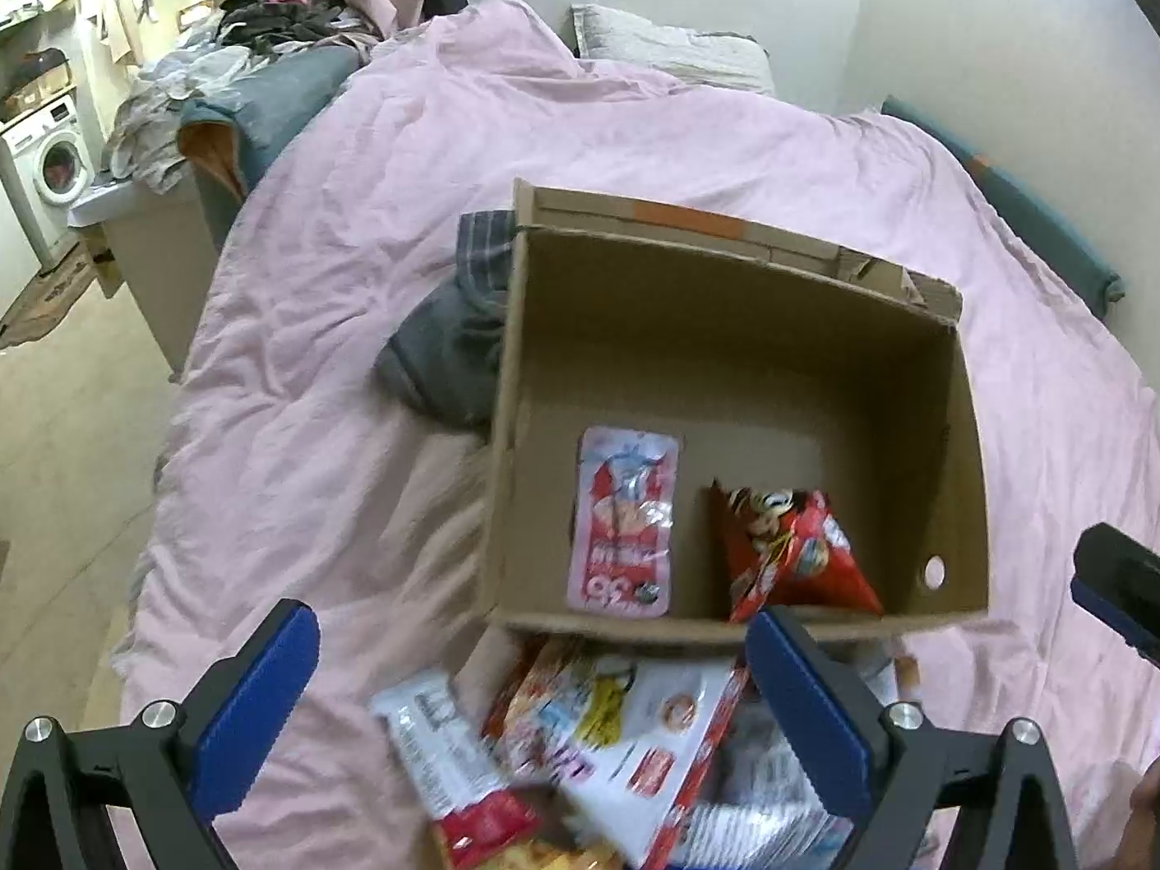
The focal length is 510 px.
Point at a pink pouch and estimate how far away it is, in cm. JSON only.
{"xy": [623, 535], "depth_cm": 28.4}
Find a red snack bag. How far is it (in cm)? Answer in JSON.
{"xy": [796, 556], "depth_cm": 22.1}
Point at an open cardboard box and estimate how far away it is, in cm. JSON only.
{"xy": [964, 445], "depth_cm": 21.9}
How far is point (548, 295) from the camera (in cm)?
27.3
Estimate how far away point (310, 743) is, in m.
0.210
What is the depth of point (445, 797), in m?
0.178
